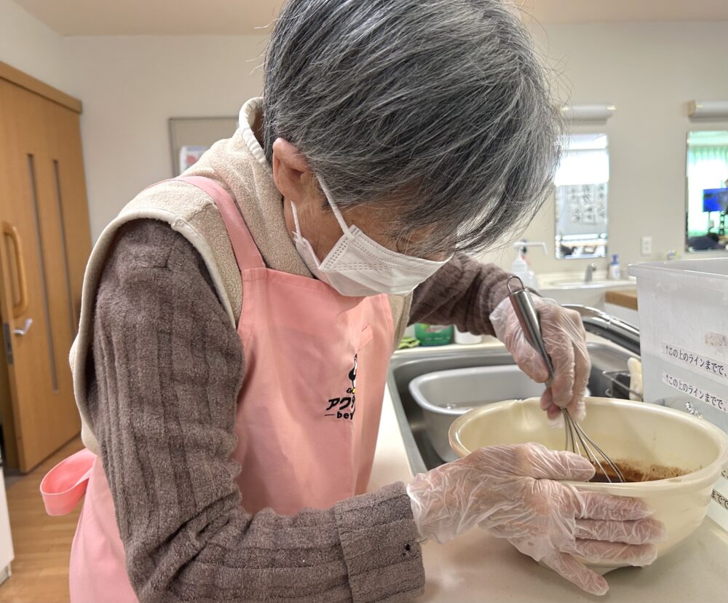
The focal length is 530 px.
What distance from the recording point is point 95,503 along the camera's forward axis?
0.67m

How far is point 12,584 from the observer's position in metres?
1.82

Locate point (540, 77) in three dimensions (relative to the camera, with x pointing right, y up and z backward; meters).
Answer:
(0.16, 0.21, -0.49)

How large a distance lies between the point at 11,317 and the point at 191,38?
186 cm

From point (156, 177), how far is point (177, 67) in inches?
25.9

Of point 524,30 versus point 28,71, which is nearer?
point 524,30

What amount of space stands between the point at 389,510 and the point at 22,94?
3.04 m

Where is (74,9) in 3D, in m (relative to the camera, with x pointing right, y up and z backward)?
(-1.50, 1.51, -2.72)

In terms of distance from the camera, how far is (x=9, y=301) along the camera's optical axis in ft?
7.99

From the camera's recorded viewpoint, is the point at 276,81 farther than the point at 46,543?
No

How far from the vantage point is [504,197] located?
49 cm

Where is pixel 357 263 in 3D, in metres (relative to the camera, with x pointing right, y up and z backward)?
(-0.01, 0.04, -0.58)

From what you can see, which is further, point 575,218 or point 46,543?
point 575,218

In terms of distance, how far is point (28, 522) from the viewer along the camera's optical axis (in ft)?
7.23

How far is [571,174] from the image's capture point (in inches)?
128

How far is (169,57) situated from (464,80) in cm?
322

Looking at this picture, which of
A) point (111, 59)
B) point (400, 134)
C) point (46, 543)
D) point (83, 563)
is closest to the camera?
point (400, 134)

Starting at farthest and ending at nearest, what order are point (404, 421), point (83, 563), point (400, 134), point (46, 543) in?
point (46, 543), point (404, 421), point (83, 563), point (400, 134)

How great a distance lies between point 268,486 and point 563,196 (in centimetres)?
309

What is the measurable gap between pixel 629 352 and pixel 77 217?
9.95 feet

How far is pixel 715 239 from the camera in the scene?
3361 mm

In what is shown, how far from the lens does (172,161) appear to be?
319cm

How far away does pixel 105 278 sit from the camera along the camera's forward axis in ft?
1.63
